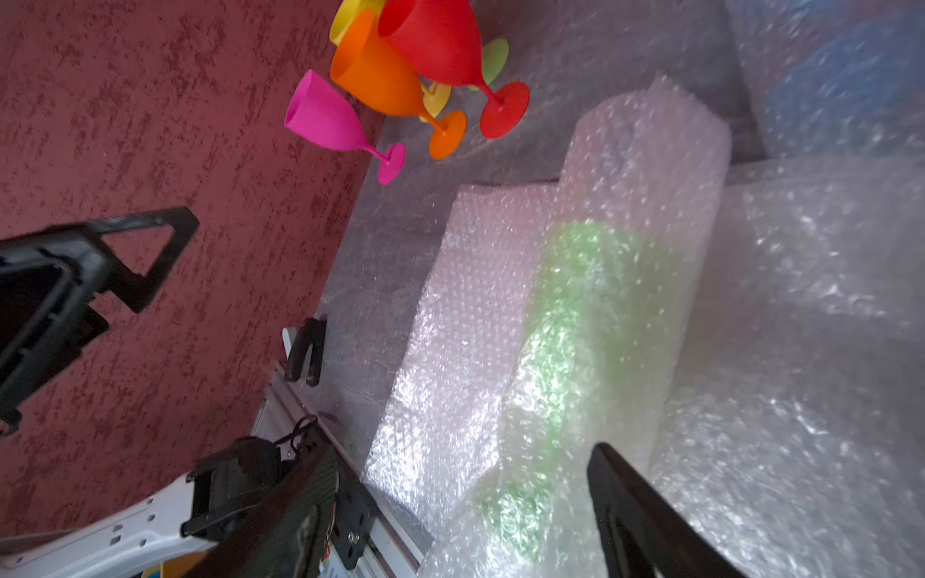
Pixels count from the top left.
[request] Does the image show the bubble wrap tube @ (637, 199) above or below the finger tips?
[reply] above
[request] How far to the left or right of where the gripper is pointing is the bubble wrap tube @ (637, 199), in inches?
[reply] right: 3.3
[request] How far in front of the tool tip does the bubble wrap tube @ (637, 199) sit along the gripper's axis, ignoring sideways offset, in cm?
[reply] 9.2
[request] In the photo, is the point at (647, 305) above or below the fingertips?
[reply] above
